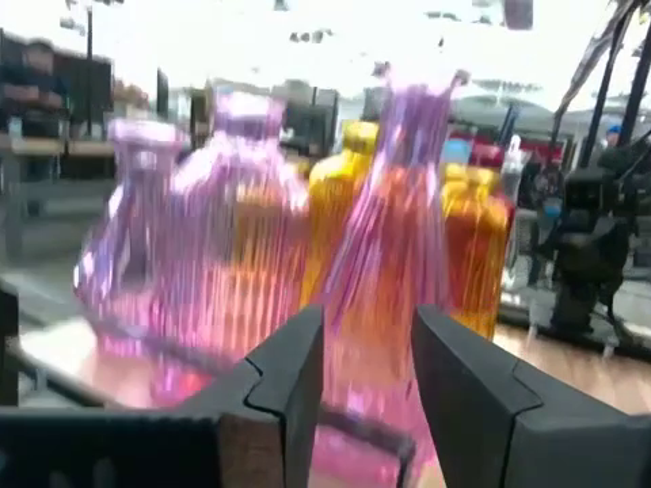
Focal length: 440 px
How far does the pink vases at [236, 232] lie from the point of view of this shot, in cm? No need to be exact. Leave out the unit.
17

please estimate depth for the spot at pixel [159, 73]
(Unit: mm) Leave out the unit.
4672

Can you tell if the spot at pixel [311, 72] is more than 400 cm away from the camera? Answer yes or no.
yes

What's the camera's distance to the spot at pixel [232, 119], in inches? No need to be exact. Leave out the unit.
7

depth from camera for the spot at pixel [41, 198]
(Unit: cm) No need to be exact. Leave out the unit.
312

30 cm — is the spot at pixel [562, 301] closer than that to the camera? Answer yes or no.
no

